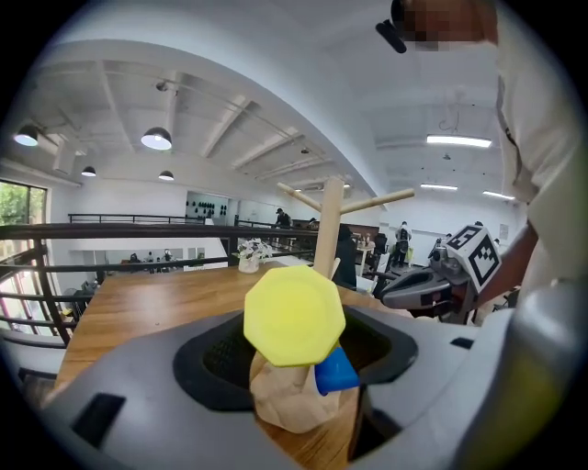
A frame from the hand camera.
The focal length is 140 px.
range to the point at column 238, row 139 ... 4.06m.
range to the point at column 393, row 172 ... 3.93m.
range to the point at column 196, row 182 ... 5.31m.
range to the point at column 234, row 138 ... 3.95m.
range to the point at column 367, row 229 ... 5.60m.
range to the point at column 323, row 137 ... 1.47m.
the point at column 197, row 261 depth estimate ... 0.82m.
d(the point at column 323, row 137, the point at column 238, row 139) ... 4.14m.
